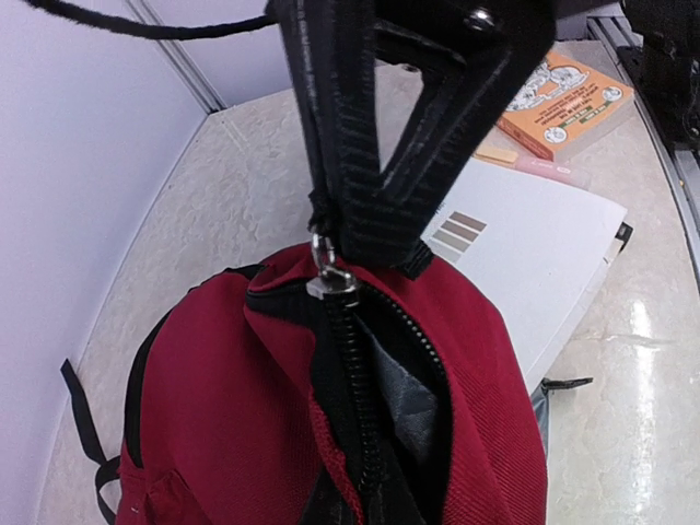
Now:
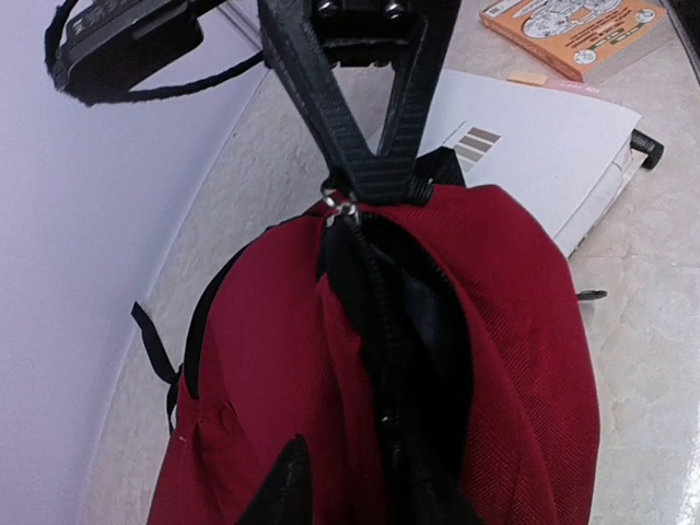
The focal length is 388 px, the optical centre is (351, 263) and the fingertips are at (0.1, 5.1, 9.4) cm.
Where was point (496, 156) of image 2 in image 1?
[484, 247]
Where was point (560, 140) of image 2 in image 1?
[550, 233]
